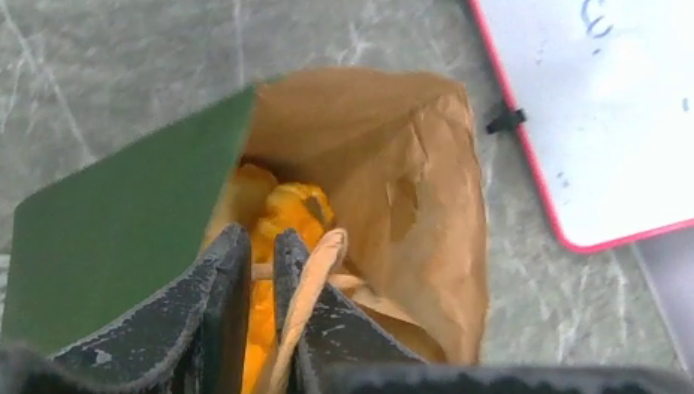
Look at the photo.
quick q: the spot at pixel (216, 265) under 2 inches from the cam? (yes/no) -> no
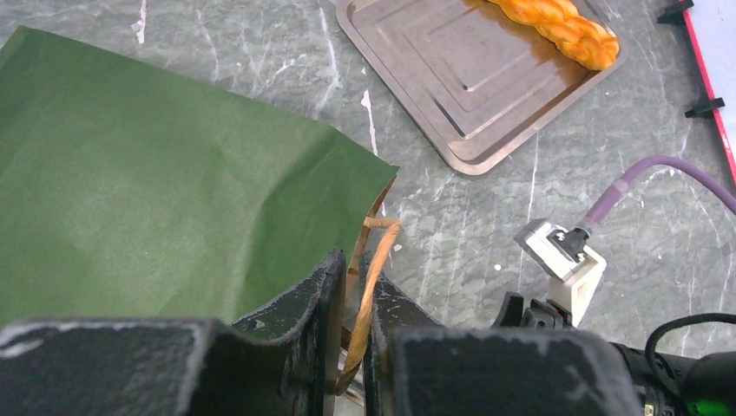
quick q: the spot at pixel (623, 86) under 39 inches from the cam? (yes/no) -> yes
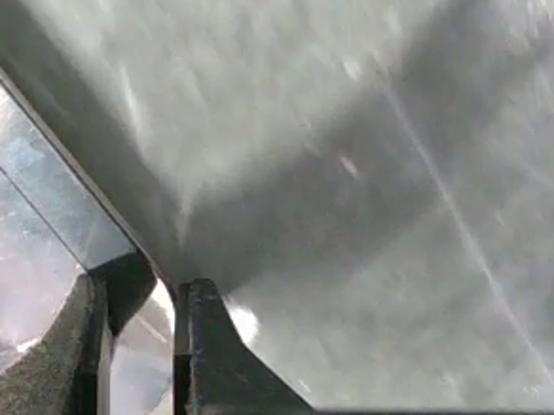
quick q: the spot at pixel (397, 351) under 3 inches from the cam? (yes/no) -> no
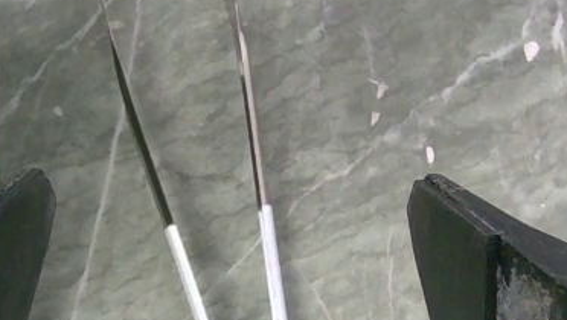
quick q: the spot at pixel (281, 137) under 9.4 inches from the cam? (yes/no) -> no
